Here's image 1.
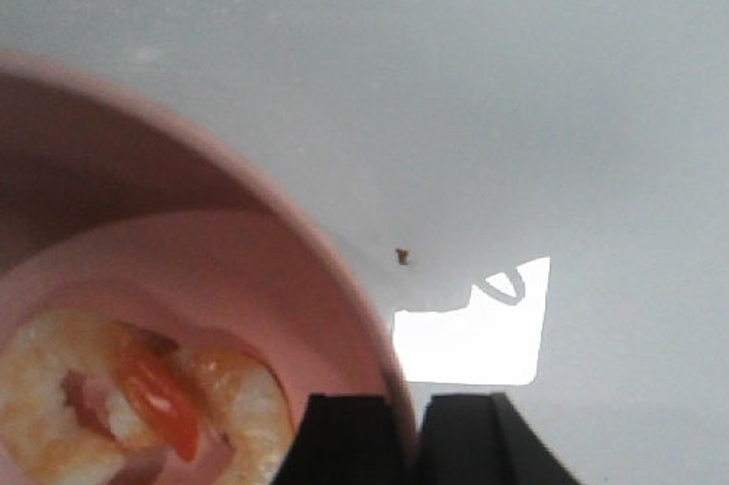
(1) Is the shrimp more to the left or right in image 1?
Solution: left
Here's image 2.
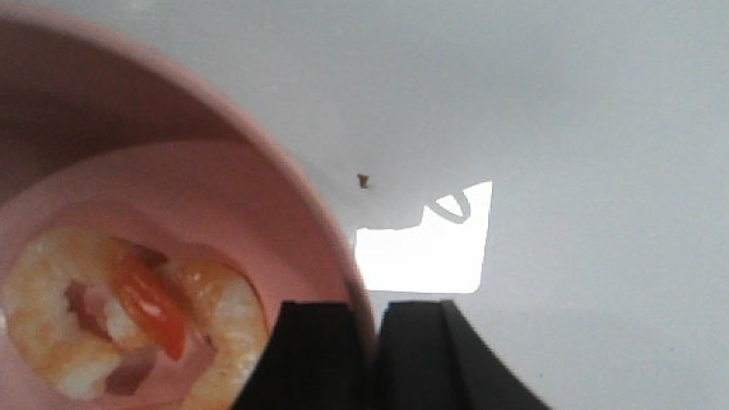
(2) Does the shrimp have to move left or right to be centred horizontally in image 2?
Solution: right
